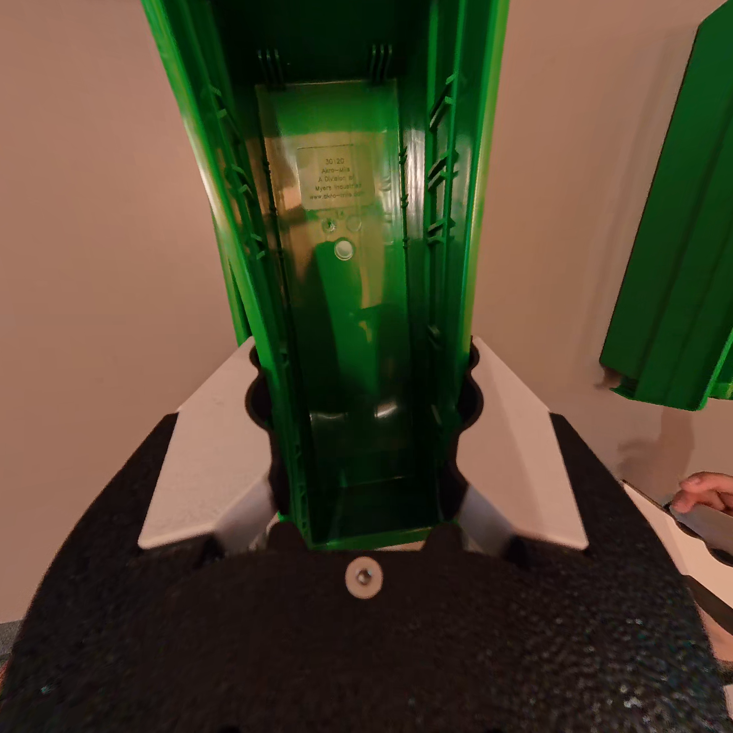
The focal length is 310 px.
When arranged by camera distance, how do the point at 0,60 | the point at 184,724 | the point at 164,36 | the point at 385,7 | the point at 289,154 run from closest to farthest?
the point at 184,724 → the point at 164,36 → the point at 385,7 → the point at 289,154 → the point at 0,60

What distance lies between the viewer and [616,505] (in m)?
0.065

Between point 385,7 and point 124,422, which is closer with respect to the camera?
point 385,7

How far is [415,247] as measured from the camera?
0.536ft

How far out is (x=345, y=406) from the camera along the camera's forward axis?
0.665 feet

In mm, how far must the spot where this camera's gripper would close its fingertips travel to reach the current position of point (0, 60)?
312

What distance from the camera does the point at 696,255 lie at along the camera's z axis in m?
0.222

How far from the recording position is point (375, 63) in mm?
151

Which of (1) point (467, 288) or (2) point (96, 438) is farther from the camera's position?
(2) point (96, 438)

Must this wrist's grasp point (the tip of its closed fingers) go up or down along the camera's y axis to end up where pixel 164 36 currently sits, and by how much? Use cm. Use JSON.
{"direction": "up", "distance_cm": 7.0}

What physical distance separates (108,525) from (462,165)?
139 mm

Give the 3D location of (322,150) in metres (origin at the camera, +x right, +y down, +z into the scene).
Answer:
(-0.023, -0.114, 0.162)

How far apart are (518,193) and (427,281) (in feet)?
0.581

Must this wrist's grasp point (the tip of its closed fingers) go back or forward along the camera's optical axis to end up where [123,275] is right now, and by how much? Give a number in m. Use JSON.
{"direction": "forward", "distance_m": 0.099}

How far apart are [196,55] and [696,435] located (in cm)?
52.8

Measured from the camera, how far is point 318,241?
173 millimetres

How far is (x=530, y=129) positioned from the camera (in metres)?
0.242

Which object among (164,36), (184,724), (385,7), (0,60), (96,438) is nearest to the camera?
(184,724)

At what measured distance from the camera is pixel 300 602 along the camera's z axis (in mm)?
47

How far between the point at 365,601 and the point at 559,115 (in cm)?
33.8

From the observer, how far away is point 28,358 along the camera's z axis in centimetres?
26.6

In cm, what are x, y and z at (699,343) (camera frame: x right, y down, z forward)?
(23.5, -1.7, 21.7)

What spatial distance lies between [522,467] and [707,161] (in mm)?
302

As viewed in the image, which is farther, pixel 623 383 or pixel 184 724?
pixel 623 383

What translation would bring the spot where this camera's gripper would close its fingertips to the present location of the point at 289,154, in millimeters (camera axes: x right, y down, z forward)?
(-40, -96, 8)

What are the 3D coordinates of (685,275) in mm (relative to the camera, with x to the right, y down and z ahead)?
(238, -68, 229)

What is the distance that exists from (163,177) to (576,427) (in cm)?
44.8
